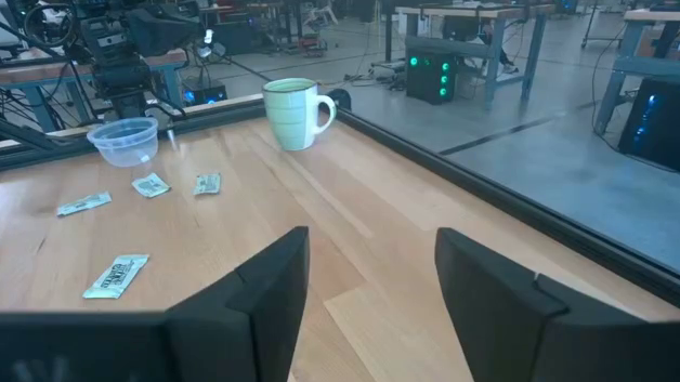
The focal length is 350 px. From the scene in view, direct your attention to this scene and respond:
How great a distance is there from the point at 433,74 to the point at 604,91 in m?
1.417

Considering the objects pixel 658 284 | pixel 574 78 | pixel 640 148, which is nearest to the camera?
pixel 658 284

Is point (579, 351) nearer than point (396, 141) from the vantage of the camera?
Yes

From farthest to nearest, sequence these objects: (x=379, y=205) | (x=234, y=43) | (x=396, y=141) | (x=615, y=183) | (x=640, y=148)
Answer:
(x=234, y=43) > (x=640, y=148) > (x=615, y=183) > (x=396, y=141) > (x=379, y=205)

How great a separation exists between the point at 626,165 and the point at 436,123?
4.603 ft

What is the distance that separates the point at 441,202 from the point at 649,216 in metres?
2.096

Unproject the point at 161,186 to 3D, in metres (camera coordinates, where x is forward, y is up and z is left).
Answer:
(0.512, 0.006, 0.261)

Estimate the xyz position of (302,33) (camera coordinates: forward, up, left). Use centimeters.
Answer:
(432.7, 195.3, 46.3)

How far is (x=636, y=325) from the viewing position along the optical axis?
1.71 inches

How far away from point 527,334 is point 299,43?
4.580 metres

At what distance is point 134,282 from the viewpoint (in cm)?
34.2

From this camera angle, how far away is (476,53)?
330.3cm

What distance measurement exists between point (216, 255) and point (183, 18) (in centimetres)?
38.5

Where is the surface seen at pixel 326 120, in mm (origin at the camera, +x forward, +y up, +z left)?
(626, 125, 24)

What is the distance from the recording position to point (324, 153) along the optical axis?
1.956 ft

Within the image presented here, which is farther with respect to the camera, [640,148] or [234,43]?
[234,43]

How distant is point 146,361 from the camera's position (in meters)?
0.035

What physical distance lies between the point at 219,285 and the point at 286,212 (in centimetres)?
37.5

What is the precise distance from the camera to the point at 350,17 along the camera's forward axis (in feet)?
13.914

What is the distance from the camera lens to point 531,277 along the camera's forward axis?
7.3 centimetres

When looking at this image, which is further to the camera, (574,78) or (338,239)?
(574,78)

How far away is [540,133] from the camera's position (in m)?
2.883

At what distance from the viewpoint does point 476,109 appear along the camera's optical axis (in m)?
3.429
